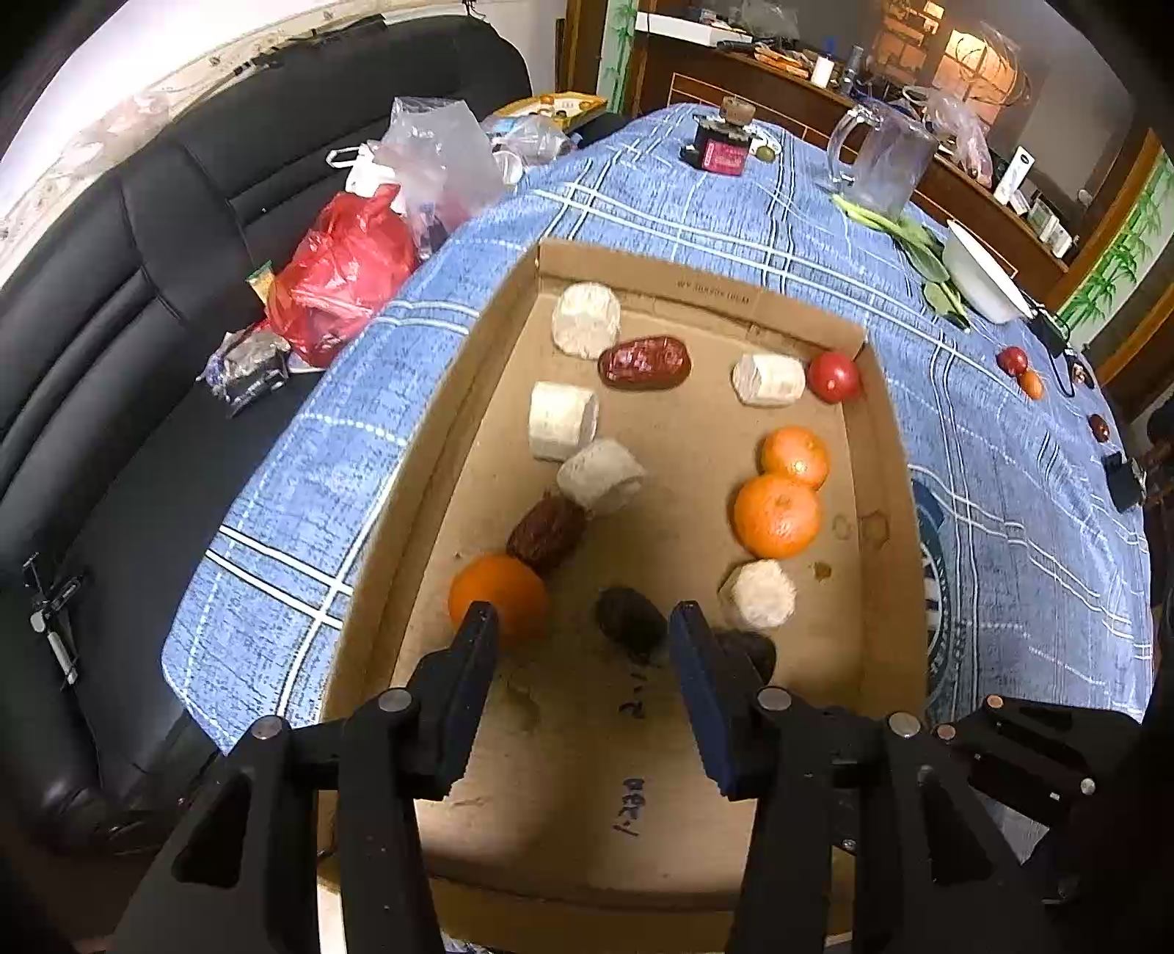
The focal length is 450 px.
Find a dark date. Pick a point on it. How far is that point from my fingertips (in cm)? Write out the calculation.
Where the fingertips would meet: at (584, 612), depth ≈ 13.1 cm
Dark date: at (654, 362), depth ≈ 20.1 cm
Forward = object depth − fingertip depth = 20.1 − 13.1 = 7.0 cm
Right of the fingertips ≈ 3.2 cm
Down from the fingertips ≈ -9.6 cm
Total distance = √(forward² + right² + down²) = √(7.0² + 3.2² + (-9.6)²) = 12.3 cm
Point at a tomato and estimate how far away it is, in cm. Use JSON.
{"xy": [833, 379], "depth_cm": 21.8}
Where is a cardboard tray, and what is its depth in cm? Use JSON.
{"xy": [536, 823], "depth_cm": 12.7}
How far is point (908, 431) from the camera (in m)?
0.236
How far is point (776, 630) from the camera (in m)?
0.170
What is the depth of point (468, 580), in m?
0.141
